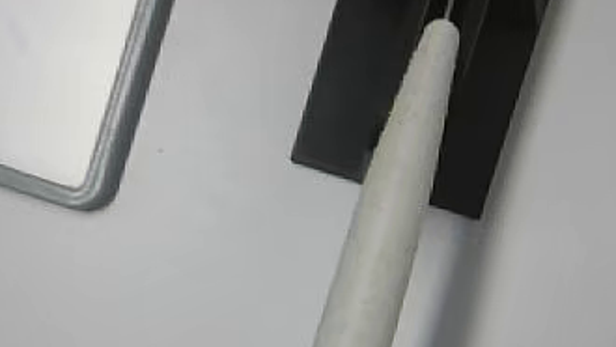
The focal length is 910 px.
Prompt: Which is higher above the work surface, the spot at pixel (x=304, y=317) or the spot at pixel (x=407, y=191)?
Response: spot at pixel (x=407, y=191)

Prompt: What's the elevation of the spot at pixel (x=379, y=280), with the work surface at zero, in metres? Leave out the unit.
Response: 0.14

